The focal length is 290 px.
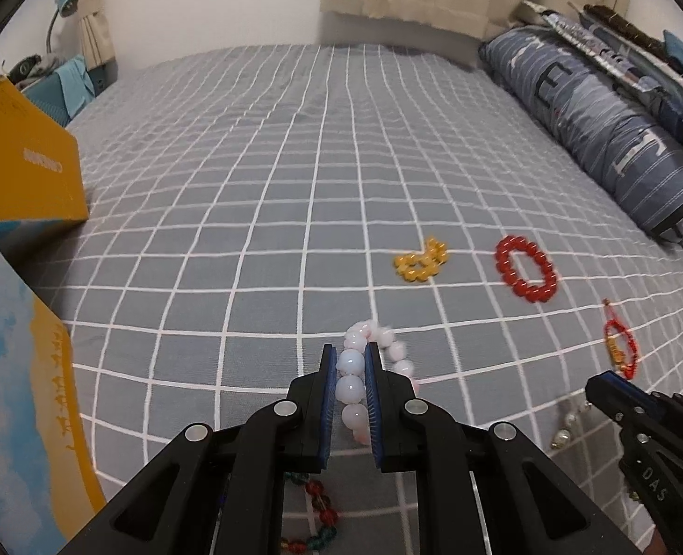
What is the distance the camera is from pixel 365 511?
115mm

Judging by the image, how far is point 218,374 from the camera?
6.20 inches

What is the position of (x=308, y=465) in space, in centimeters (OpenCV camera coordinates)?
(-0.9, 4.6, 6.0)

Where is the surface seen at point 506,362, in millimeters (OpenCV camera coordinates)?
(116, 59, 173)

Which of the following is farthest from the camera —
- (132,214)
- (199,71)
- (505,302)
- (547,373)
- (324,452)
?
(199,71)

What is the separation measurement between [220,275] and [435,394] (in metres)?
0.17

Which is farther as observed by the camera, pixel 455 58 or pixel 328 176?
pixel 455 58

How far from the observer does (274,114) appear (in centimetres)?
44.4

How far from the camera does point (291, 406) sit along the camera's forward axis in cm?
7.4

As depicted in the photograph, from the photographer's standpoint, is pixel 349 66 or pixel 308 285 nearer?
pixel 308 285

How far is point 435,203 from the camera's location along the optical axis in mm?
288

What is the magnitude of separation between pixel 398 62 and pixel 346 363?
0.91 meters

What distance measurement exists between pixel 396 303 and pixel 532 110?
2.804ft

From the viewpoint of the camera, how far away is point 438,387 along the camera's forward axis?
0.16 metres

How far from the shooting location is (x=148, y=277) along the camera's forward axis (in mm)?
199

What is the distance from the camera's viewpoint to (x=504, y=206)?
0.996ft

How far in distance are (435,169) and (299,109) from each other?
0.937 ft

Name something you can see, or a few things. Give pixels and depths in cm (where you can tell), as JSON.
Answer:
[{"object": "yellow box", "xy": [29, 176]}, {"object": "pink bead bracelet", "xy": [350, 391]}, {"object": "bedspread", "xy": [328, 143], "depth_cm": 37.0}, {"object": "blue-and-yellow box", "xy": [19, 400]}]
